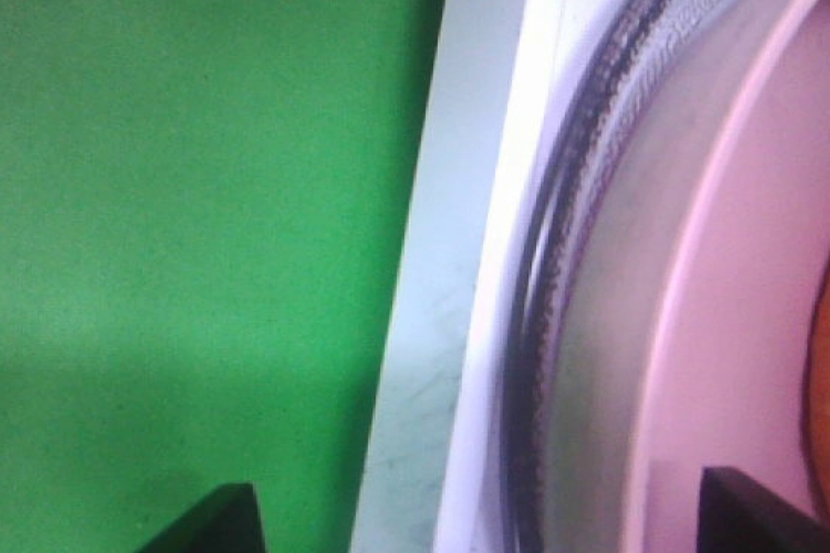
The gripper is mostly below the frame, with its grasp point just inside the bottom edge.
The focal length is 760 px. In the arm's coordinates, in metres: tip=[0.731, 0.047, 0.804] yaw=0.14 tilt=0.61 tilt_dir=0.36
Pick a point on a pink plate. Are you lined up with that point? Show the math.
Pink plate: pixel (744, 373)
Spot straight below the gripper: (472, 528)
Gap right in the image ≈ 0.076 m
Gap up in the image ≈ 0.011 m
Image right, in the arm's axes = (cos(yaw), sin(yaw)) = (cos(0.14), sin(0.14)) = (0.990, 0.140)
Image up, in the arm's axes = (-sin(yaw), cos(yaw)) = (-0.140, 0.990)
Move = gap right × image right + gap up × image up = 0.076 × (0.990, 0.140) + 0.011 × (-0.140, 0.990) = (0.074, 0.022) m
Goal = tip + move = (0.731, 0.047) + (0.074, 0.022) = (0.805, 0.069) m
Distance to move = √(0.074² + 0.022²) = 0.077 m
Lined up (within 0.02 m)? 0.077 ≥ 0.02, so no
